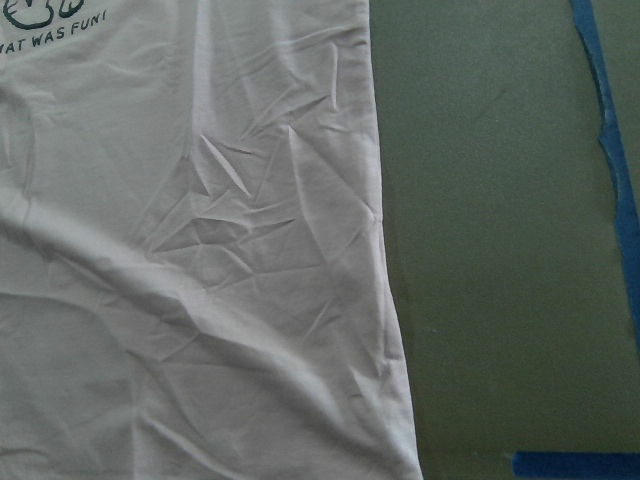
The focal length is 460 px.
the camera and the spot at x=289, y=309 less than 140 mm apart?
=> no
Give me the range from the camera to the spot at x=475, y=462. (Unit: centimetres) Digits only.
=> 19.3
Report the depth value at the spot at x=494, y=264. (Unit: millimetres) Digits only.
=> 213
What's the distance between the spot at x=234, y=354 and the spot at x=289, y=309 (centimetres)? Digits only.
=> 3.6
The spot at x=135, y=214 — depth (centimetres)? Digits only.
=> 27.4
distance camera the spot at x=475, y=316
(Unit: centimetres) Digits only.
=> 20.9
